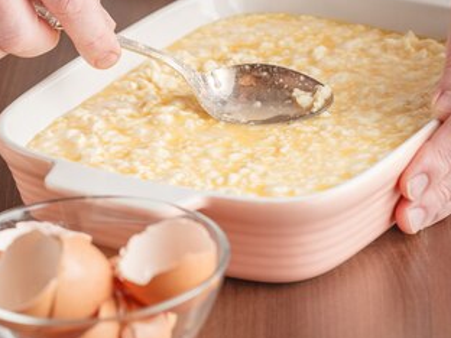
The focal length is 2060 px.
what is distance of the spoon handle at <133, 48> to the camera
=> Somewhere near 1146 mm.
From where the camera sits, does the spot at <412, 12> lie nearer than the glass bowl at <90, 335>?
=> Nope
Compute the norm of the vector from the glass bowl at <90, 335> to the pink baking dish at <242, 217>.
=> Close to 138 mm.
From the camera, how far is the pink baking dish at <242, 217>?
=> It's roughly 1007 mm from the lens.
Checking: how far is the cracked eggshell at <20, 230> from my camera right now?
=> I'd say 956 mm.
Now find how far the spoon handle at <133, 48> is from the cracked eggshell at <20, 230>.
=> That's roughly 215 mm.
So how far away from us is the spot at <119, 224> in this picture?
=> The spot at <119, 224> sits about 985 mm away.
